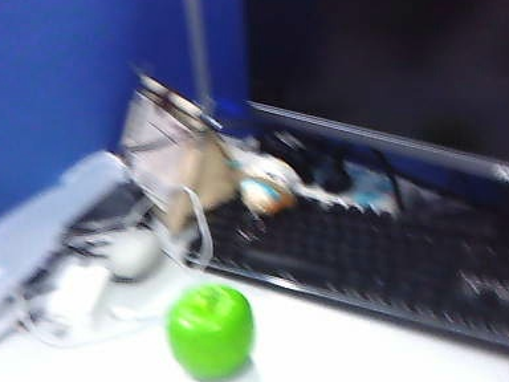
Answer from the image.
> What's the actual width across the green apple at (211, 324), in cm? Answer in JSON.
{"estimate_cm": 7.1}
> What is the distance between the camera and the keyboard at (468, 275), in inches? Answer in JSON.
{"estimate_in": 22.5}
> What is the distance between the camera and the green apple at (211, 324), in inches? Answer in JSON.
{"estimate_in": 19.8}
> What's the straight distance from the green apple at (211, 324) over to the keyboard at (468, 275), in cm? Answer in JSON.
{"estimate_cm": 25.0}
